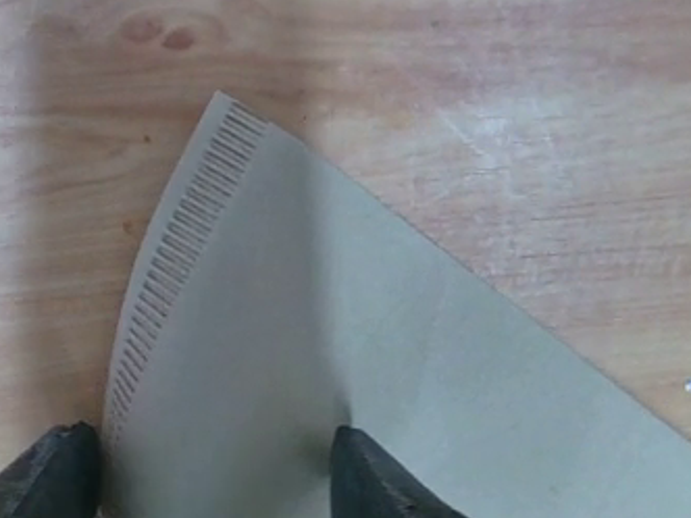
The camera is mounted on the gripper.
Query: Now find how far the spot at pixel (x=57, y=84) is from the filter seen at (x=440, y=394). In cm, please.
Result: Approx. 7.6 cm.
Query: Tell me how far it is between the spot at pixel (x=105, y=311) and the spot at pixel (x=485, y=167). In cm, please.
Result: Approx. 6.2 cm.
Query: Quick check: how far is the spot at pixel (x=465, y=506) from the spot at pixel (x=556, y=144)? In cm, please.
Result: Approx. 6.2 cm.
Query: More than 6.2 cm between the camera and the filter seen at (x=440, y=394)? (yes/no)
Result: Yes.
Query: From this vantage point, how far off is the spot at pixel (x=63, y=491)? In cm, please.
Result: Approx. 11.7 cm.
